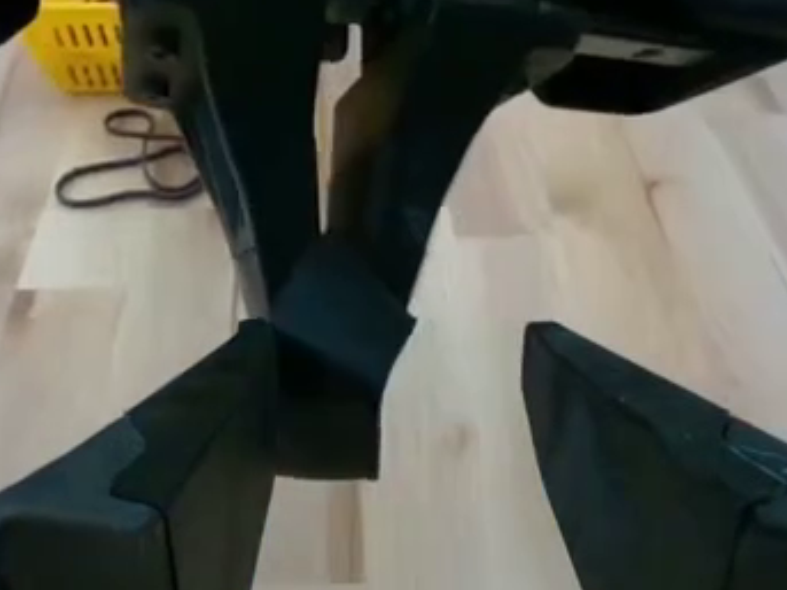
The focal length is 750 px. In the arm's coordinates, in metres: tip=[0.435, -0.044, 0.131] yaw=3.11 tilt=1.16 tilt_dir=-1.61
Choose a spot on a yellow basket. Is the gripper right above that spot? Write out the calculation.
Yellow basket: at (83, 33)
Going straight down, the gripper lands at: (403, 371)
Error right in the picture ≈ -0.126 m
Error up in the picture ≈ 0.240 m
Picture right, in the arm's axes = (cos(yaw), sin(yaw)) = (cos(3.11), sin(3.11)) = (-1.000, 0.032)
Picture up, in the arm's axes = (-sin(yaw), cos(yaw)) = (-0.032, -1.000)
Move = error right × picture right + error up × picture up = -0.126 × (-1.000, 0.032) + 0.240 × (-0.032, -1.000) = (0.118, -0.244) m
Goal = tip + move = (0.435, -0.044) + (0.118, -0.244) = (0.553, -0.288) m
Length of the move = √(0.118² + (-0.244)²) = 0.271 m
Lined up (within 0.02 m)? 0.271 ≥ 0.02, so no
